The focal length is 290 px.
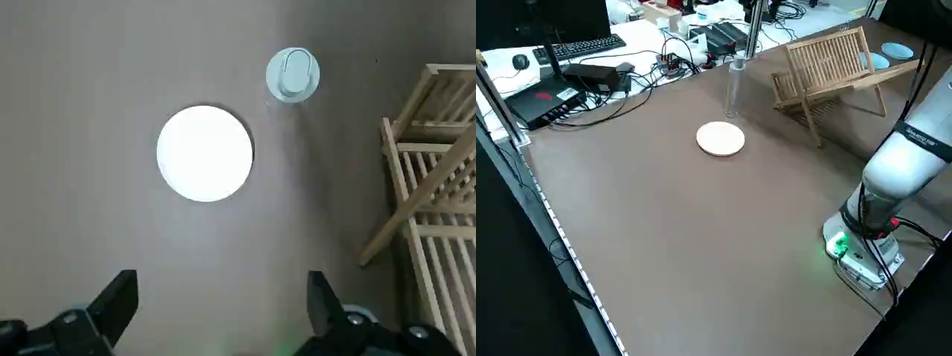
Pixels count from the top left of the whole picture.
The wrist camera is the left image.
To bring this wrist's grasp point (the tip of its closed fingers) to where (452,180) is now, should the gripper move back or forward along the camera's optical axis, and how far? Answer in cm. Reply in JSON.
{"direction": "forward", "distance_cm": 22.5}

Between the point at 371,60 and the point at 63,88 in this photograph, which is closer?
the point at 371,60

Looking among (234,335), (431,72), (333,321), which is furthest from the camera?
(234,335)

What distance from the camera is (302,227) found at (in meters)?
0.599

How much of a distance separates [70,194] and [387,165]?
0.651 m

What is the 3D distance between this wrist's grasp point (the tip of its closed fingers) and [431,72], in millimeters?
434

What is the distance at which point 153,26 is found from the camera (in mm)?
527

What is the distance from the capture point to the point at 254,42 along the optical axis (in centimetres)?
52.4

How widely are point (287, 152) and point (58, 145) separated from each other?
1.527 feet

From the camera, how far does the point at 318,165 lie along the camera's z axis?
56.8 centimetres

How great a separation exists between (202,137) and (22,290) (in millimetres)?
555

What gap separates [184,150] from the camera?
565mm

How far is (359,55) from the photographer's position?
521mm

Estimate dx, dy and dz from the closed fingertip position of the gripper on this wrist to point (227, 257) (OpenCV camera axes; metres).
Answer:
(-0.018, 0.111, 0.467)

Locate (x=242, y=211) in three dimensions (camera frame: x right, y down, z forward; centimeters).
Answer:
(0.7, 6.0, 60.0)

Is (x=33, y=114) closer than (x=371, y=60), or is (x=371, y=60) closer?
(x=371, y=60)

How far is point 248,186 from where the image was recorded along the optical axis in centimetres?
58.8

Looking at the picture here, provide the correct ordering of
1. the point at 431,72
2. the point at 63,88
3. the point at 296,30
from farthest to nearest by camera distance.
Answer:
the point at 63,88 → the point at 296,30 → the point at 431,72

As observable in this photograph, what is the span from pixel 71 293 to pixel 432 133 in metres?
0.824

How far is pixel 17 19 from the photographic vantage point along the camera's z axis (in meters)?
0.536

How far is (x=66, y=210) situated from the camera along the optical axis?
0.617m

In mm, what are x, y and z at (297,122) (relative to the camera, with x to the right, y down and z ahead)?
(112, -115, 552)

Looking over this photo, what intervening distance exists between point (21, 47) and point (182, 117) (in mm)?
336

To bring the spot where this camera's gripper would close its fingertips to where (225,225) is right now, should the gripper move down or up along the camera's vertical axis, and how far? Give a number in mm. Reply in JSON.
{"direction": "down", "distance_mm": 42}

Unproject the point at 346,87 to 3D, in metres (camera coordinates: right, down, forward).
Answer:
(0.200, -0.177, 0.533)

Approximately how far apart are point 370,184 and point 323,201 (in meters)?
0.095

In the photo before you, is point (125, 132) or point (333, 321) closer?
point (333, 321)
